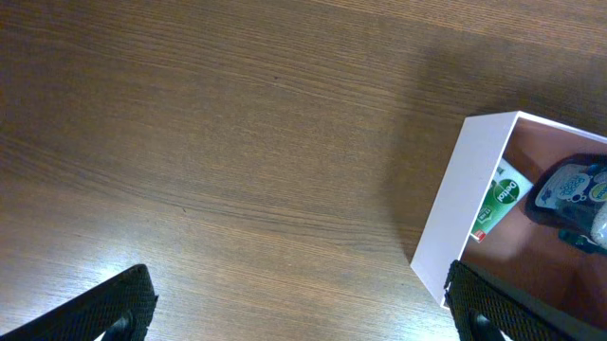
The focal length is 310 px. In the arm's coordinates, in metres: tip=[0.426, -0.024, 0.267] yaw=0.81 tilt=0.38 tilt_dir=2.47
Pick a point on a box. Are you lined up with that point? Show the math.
Box: at (522, 252)
Spot straight below the gripper: (312, 181)
Gap right in the image ≈ 0.254 m
Gap up in the image ≈ -0.084 m
Image right, in the arm's axes = (cos(yaw), sin(yaw)) = (cos(0.81), sin(0.81)) = (0.689, 0.724)
Image up, in the arm's axes = (-sin(yaw), cos(yaw)) = (-0.724, 0.689)
Move = gap right × image right + gap up × image up = 0.254 × (0.689, 0.724) + (-0.084) × (-0.724, 0.689) = (0.236, 0.126) m
Target = tip + move = (0.426, -0.024) + (0.236, 0.126) = (0.662, 0.102) m
Distance to move = √(0.236² + 0.126²) = 0.268 m
Lined up (within 0.02 m)? 0.268 ≥ 0.02, so no
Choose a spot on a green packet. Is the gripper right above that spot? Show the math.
Green packet: at (510, 185)
Spot straight below the gripper: (312, 181)
Gap right in the image ≈ 0.215 m
Gap up in the image ≈ 0.002 m
Image right, in the arm's axes = (cos(yaw), sin(yaw)) = (cos(0.81), sin(0.81)) = (0.689, 0.724)
Image up, in the arm's axes = (-sin(yaw), cos(yaw)) = (-0.724, 0.689)
Move = gap right × image right + gap up × image up = 0.215 × (0.689, 0.724) + 0.002 × (-0.724, 0.689) = (0.147, 0.157) m
Target = tip + move = (0.426, -0.024) + (0.147, 0.157) = (0.573, 0.133) m
Distance to move = √(0.147² + 0.157²) = 0.215 m
Lined up (within 0.02 m)? 0.215 ≥ 0.02, so no
